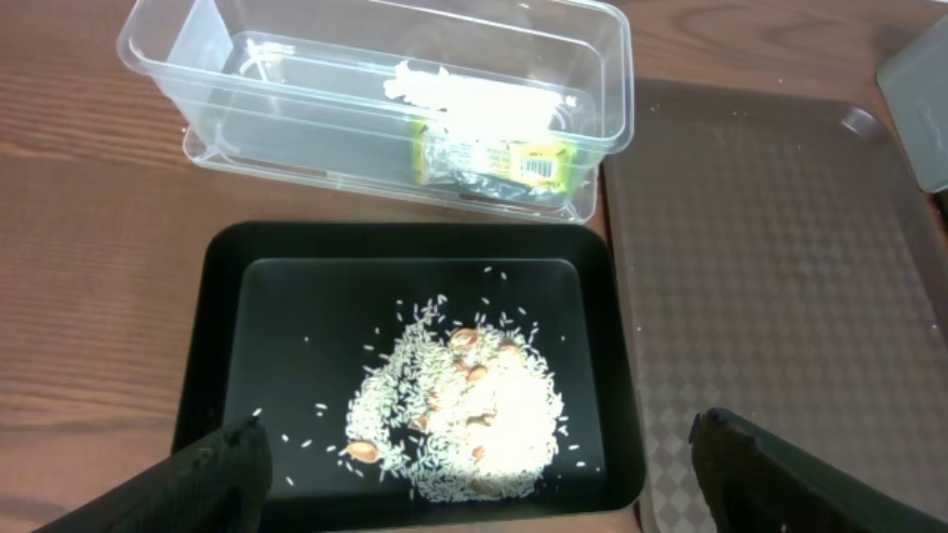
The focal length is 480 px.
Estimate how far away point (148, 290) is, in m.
0.333
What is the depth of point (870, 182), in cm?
45.0
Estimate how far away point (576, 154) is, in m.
0.311
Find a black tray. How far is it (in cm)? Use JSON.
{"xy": [304, 283], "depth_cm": 34.5}
